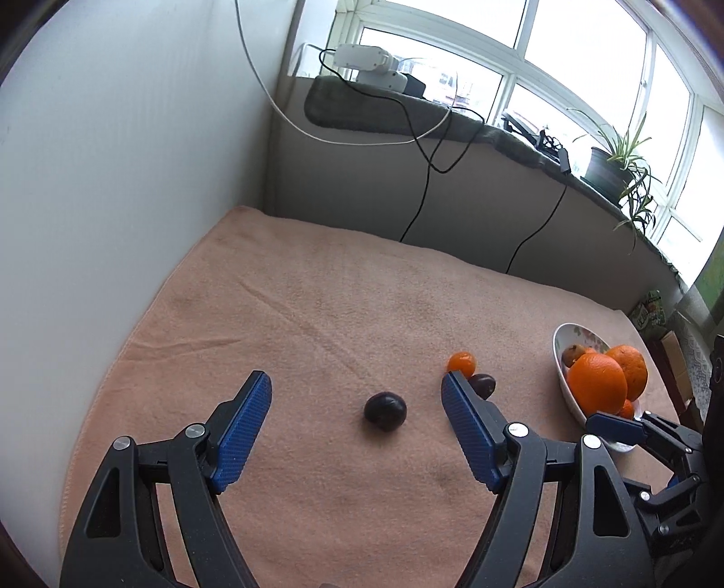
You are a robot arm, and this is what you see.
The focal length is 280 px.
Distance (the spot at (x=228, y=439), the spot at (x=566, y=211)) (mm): 639
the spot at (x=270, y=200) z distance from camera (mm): 469
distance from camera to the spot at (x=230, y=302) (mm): 220
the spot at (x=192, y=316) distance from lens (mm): 197
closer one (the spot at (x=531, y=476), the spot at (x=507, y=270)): spot at (x=531, y=476)
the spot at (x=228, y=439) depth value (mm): 69
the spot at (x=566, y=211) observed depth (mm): 433
